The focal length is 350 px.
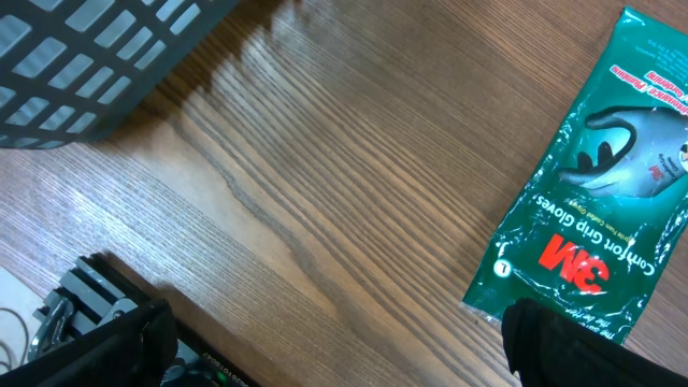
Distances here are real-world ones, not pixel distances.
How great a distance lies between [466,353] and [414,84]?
9.27 inches

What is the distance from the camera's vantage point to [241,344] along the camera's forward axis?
0.296 meters

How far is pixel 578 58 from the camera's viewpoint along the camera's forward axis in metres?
0.306

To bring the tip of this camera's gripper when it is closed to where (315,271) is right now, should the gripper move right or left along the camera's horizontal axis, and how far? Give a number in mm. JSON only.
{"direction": "left", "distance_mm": 24}

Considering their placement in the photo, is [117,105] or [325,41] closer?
[117,105]

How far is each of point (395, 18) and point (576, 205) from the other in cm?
22.2

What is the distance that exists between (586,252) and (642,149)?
98mm

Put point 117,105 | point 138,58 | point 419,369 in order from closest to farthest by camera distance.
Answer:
point 138,58 < point 117,105 < point 419,369

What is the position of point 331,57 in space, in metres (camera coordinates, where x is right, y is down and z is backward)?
(-0.012, -0.120, -0.305)

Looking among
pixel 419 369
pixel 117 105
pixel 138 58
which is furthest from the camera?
pixel 419 369

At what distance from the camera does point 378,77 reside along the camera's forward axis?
30.5 cm

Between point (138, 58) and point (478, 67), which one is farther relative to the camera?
point (478, 67)

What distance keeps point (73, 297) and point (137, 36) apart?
0.210 meters

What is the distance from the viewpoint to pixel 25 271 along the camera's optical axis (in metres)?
0.298

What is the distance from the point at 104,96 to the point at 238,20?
0.421ft

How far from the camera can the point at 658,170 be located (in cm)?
28.8

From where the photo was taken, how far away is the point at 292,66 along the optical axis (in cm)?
30.5

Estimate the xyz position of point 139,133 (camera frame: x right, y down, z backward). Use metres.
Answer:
(-0.179, -0.053, -0.302)

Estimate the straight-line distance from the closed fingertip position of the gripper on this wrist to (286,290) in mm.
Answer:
214

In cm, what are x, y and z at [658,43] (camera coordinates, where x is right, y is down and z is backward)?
(26.9, -12.9, -29.6)

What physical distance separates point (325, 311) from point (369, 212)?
0.092 meters

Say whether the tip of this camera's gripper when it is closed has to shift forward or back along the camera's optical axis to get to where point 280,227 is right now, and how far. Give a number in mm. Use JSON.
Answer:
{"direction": "forward", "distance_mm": 204}

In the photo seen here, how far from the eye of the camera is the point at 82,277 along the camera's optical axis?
0.280 meters

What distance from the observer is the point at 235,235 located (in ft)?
0.982

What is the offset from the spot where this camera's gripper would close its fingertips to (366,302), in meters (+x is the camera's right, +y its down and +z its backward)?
(0.019, 0.059, -0.202)

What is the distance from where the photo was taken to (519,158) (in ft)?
0.991
